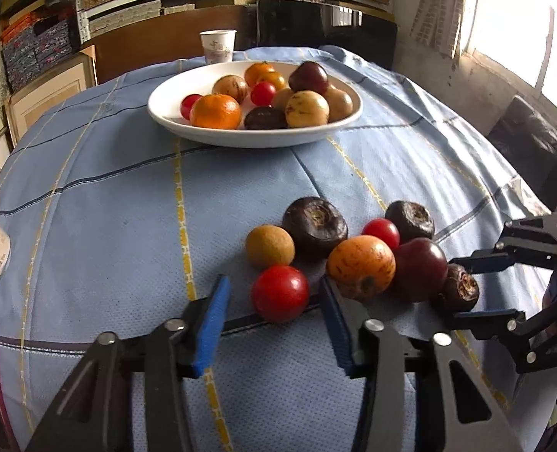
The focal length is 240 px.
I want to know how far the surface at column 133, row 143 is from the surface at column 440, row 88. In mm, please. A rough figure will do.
Approximately 1657 mm
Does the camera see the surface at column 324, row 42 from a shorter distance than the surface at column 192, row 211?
Nope
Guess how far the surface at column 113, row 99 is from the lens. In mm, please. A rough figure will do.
Approximately 311 mm
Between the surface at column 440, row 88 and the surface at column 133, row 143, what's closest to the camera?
The surface at column 133, row 143
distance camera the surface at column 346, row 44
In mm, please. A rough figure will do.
Approximately 1057 mm
